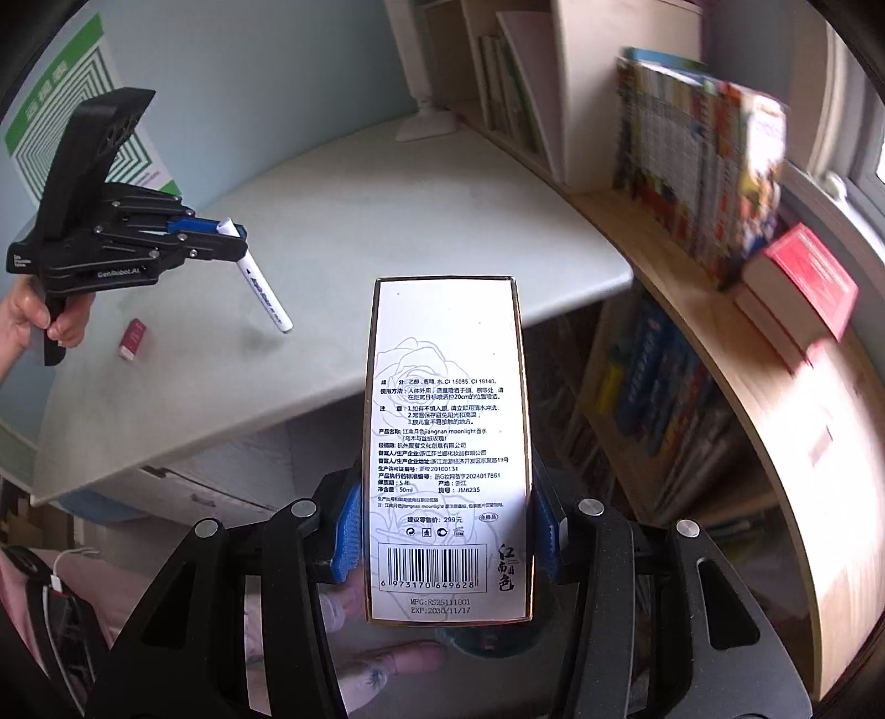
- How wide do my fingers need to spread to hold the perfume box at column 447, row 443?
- 4.6 cm wide.
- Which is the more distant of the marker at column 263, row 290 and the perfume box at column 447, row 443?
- Farther: the marker
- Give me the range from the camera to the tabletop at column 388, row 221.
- It's about 38.1 cm away.
